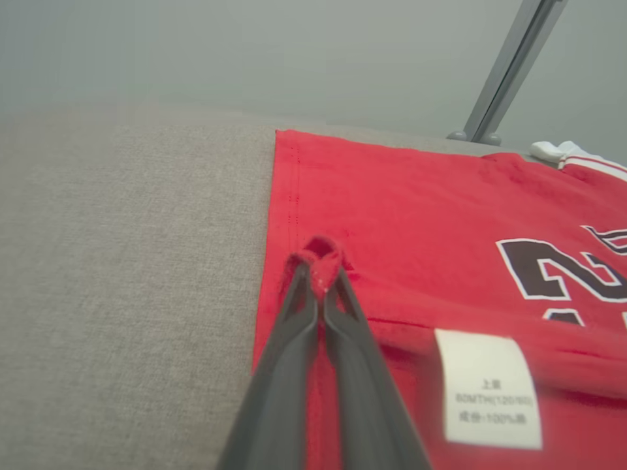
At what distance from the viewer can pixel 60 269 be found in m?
0.164

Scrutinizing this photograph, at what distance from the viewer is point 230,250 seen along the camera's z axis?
180 millimetres

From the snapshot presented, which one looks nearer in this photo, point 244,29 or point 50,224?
point 50,224

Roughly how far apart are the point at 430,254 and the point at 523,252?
0.061 m

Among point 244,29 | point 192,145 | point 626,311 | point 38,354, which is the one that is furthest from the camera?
point 244,29

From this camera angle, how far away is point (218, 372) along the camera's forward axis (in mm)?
135

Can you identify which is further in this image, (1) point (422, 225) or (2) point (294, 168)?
(2) point (294, 168)

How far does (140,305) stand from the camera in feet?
0.504

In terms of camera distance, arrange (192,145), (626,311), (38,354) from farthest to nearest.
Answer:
(192,145)
(626,311)
(38,354)

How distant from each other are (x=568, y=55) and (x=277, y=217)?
0.632 m

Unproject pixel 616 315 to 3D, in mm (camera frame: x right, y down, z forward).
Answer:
(164, 44, 164)

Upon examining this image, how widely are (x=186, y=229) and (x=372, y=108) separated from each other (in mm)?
481

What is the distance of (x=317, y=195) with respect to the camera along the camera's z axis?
0.217 m

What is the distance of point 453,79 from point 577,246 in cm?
44.3

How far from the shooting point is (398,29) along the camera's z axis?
1.582ft

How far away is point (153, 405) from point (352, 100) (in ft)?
1.802

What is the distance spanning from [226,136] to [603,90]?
69.0 centimetres

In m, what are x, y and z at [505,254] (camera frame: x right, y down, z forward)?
(0.117, 0.012, 0.191)

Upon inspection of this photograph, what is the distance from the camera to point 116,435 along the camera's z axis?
117mm

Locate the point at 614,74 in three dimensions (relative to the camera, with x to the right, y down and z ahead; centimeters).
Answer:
(53.9, -28.8, 52.7)

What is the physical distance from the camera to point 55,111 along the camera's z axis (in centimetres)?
28.9

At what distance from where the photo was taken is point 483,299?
6.58 inches

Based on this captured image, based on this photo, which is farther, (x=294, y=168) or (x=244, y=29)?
(x=244, y=29)
